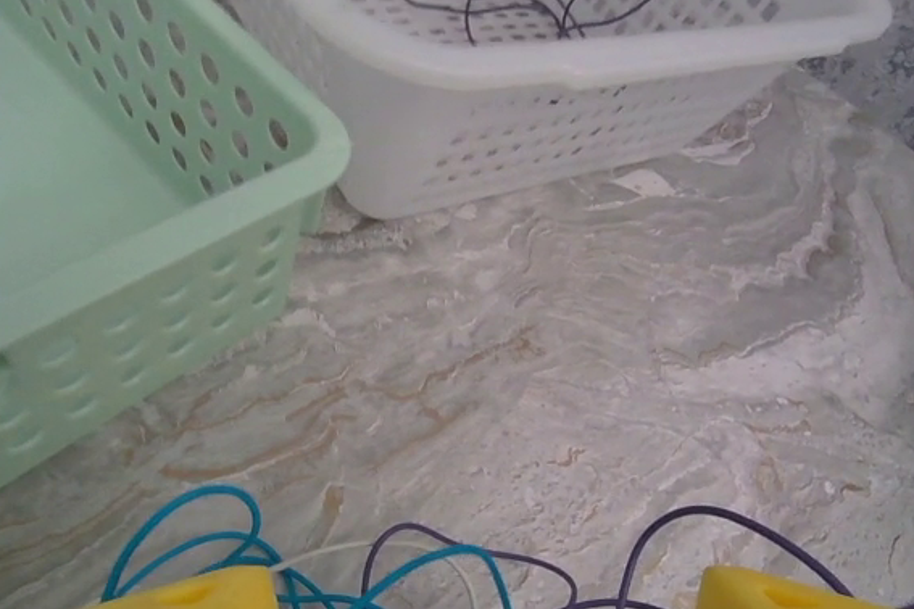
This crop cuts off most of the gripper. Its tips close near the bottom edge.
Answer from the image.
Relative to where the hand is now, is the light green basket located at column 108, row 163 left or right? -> For the light green basket located at column 108, row 163, it's left.
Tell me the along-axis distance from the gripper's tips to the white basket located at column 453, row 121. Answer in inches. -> 5.3 in.
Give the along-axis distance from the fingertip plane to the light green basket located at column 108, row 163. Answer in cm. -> 16.7 cm ahead.
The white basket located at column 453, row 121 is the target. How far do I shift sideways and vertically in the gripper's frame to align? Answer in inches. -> The in-plane displacement from the gripper axis to the white basket located at column 453, row 121 amounts to 0.4 in left and 2.2 in up.
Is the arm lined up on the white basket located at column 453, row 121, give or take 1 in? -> nope
